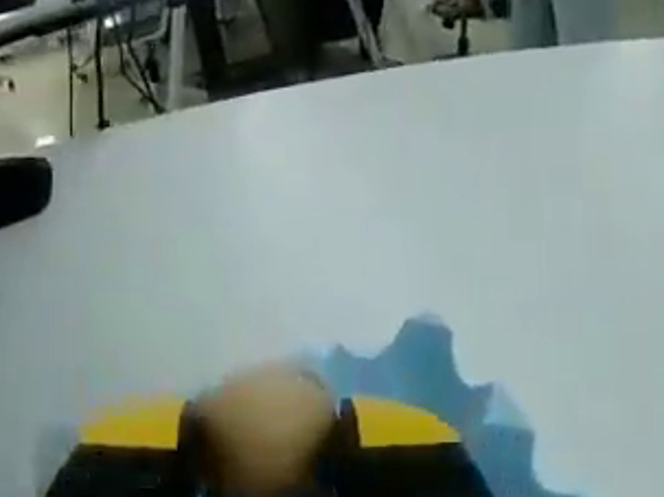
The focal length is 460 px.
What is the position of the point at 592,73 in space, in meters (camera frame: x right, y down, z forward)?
(0.297, -0.179, 0.427)

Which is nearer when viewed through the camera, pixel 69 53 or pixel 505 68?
pixel 505 68

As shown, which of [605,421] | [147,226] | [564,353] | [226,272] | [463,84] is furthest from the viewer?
[463,84]

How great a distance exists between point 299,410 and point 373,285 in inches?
4.37

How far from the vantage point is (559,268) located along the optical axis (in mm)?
221

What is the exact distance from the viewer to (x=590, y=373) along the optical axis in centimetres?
17.3

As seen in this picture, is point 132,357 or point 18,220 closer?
point 132,357

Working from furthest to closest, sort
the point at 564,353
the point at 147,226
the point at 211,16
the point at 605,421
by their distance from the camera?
the point at 211,16 > the point at 147,226 > the point at 564,353 > the point at 605,421

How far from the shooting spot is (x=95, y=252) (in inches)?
9.34

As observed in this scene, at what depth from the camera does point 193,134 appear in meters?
0.338

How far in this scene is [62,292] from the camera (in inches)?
8.38

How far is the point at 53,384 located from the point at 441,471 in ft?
0.559

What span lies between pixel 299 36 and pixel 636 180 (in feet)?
6.299

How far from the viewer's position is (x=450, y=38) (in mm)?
1879

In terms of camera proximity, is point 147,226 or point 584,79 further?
point 584,79

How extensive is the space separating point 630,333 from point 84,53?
373.0 centimetres

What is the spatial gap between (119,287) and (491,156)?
0.249 meters

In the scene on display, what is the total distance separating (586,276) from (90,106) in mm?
2591

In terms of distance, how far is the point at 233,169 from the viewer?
0.977 feet

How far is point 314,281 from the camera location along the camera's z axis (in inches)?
8.72

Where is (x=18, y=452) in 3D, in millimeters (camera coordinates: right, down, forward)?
(-123, 90, 144)

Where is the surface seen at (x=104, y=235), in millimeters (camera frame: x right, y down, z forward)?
(-133, -5, 248)

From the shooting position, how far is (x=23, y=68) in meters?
2.940
